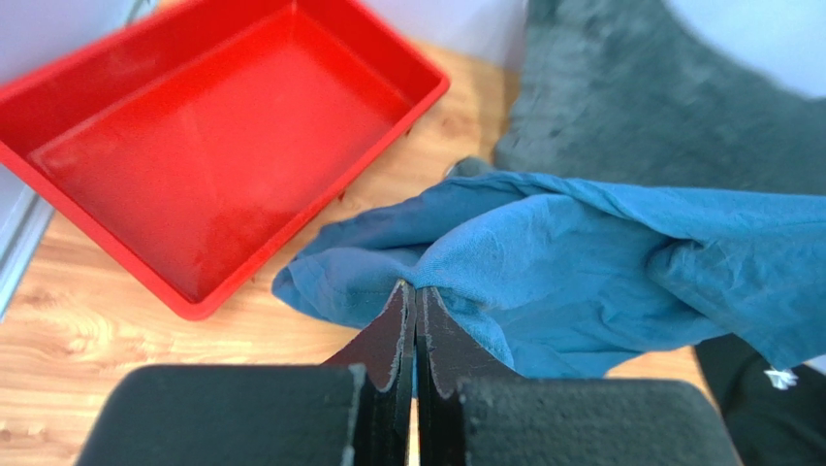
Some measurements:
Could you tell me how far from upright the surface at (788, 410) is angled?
58°
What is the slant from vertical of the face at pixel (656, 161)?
51°
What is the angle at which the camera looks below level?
62°
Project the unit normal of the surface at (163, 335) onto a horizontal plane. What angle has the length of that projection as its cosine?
90°
